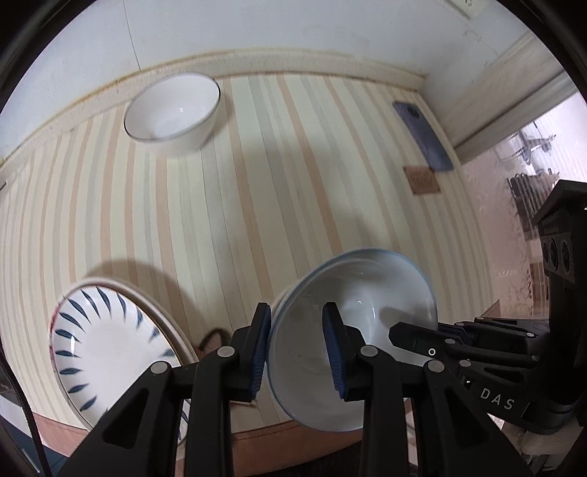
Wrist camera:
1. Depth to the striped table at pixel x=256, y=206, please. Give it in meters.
0.229
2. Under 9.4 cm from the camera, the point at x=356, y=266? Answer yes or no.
No
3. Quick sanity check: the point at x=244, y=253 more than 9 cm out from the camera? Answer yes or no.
Yes
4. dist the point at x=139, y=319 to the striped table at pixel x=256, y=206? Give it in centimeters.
16.0
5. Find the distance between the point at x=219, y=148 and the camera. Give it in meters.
0.231
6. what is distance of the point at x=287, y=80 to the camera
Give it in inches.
10.8
